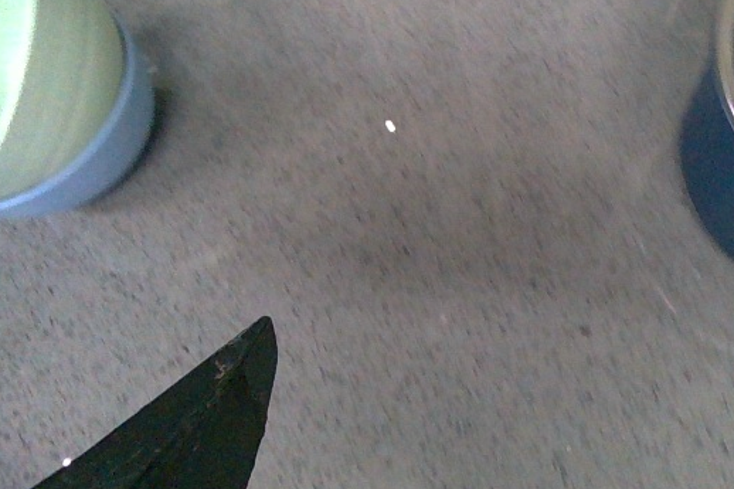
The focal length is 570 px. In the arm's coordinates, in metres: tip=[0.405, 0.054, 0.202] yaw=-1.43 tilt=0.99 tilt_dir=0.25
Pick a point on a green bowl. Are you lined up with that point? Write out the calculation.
Green bowl: pixel (60, 57)
Spot straight below the gripper: (529, 427)
Gap right in the picture ≈ -0.205 m
Gap up in the picture ≈ 0.152 m
Picture right, in the arm's axes = (cos(yaw), sin(yaw)) = (cos(-1.43), sin(-1.43)) = (0.140, -0.990)
Picture up, in the arm's axes = (-sin(yaw), cos(yaw)) = (0.990, 0.140)
Move = gap right × picture right + gap up × picture up = -0.205 × (0.140, -0.990) + 0.152 × (0.990, 0.140) = (0.122, 0.224) m
Target = tip + move = (0.405, 0.054) + (0.122, 0.224) = (0.527, 0.278) m
Length of the move = √(0.122² + 0.224²) = 0.255 m
Lined up (within 0.02 m)? 0.255 ≥ 0.02, so no
